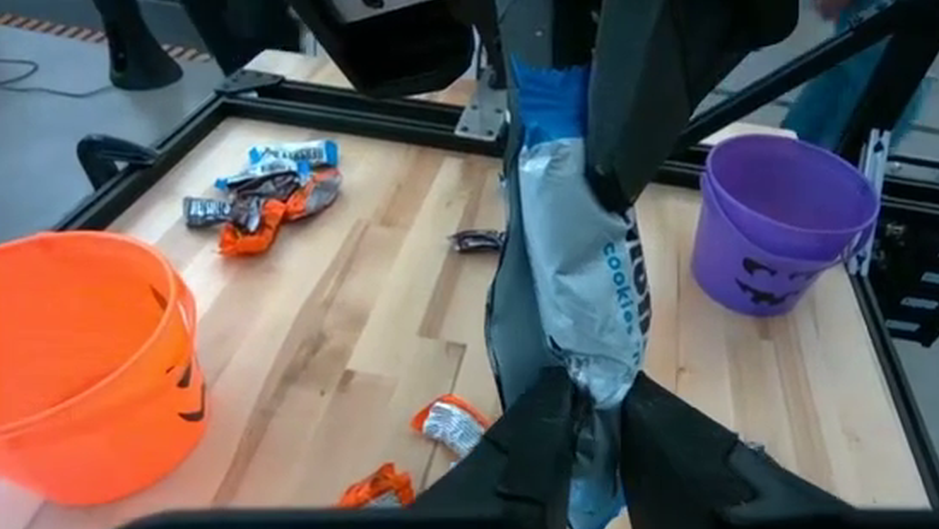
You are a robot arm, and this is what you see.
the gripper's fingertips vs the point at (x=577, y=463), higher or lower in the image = higher
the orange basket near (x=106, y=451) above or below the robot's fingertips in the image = below
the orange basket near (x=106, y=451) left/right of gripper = left
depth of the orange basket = 30.4 centimeters
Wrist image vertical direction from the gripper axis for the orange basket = down
